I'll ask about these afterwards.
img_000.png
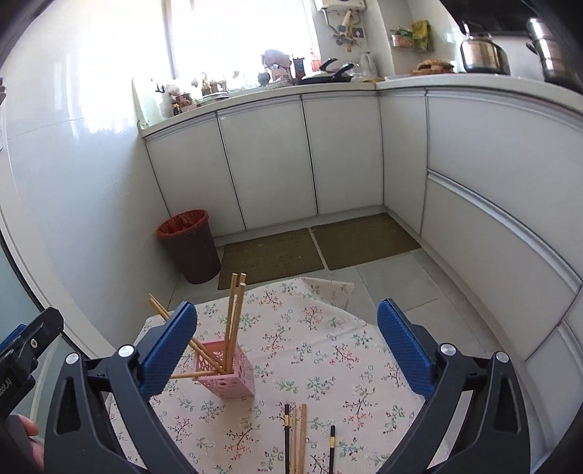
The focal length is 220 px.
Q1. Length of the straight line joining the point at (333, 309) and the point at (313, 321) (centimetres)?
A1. 5.2 cm

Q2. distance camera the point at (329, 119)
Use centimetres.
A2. 96.1 cm

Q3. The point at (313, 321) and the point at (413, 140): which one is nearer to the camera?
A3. the point at (313, 321)

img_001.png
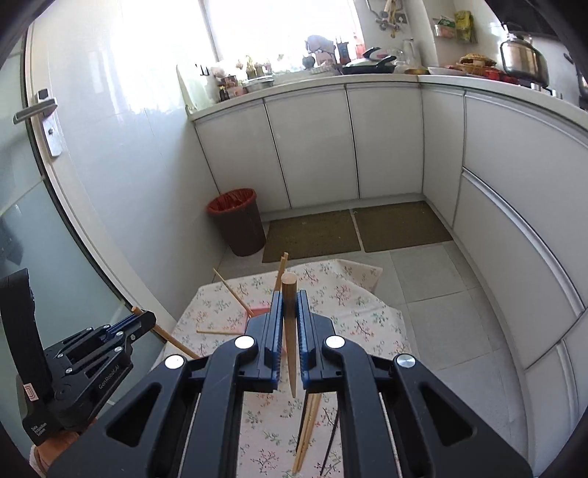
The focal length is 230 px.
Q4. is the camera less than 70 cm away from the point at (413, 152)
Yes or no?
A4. no

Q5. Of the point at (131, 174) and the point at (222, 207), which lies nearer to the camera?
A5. the point at (131, 174)

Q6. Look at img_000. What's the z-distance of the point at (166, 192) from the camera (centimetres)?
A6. 105.4 cm

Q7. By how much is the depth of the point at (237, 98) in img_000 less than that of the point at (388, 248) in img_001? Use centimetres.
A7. 16.3 cm

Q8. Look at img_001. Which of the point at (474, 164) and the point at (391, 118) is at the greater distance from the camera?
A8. the point at (391, 118)

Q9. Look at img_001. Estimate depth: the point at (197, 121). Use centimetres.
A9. 101.5 cm

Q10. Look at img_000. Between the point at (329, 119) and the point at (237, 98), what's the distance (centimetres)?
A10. 44.9 cm

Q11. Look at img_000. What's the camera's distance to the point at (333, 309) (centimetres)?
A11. 46.5 cm

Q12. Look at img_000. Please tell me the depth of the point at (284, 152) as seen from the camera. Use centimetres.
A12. 103.0 cm

